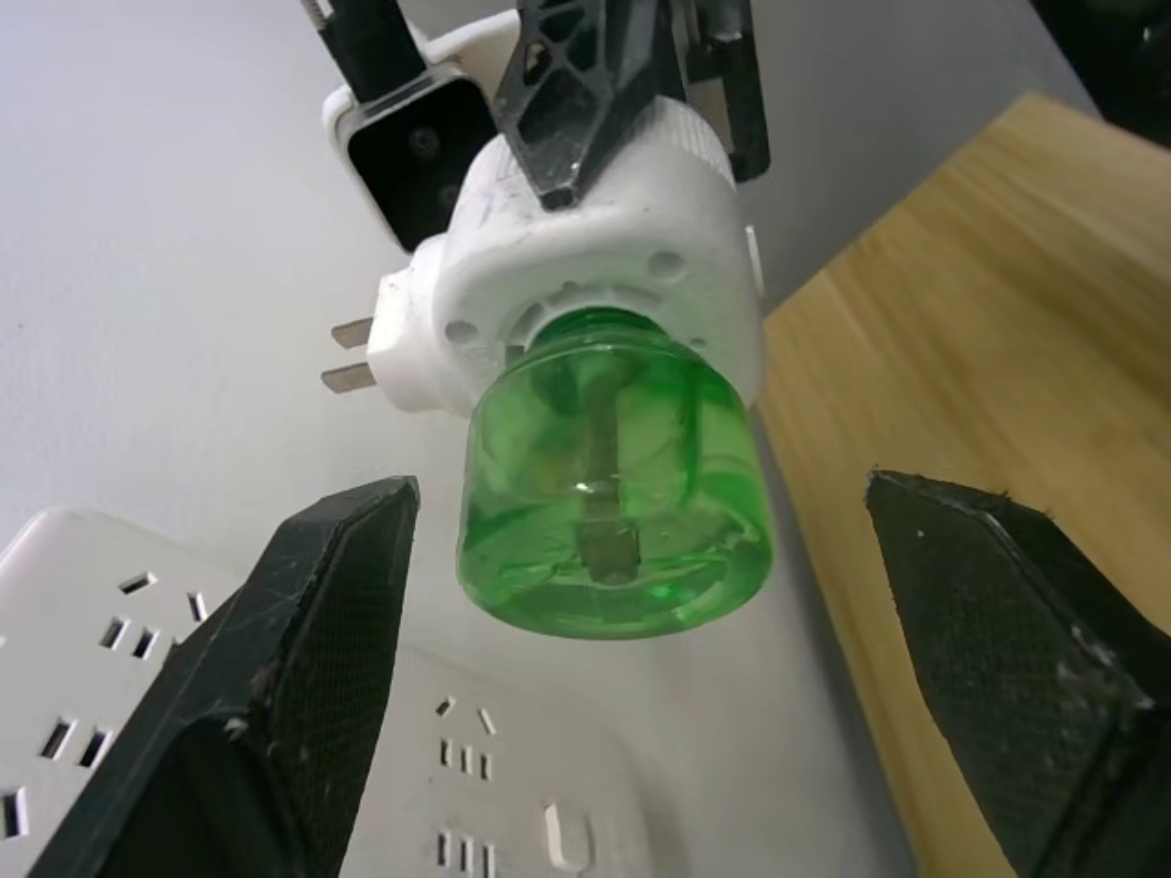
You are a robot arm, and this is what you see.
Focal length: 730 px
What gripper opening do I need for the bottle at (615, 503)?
41 mm

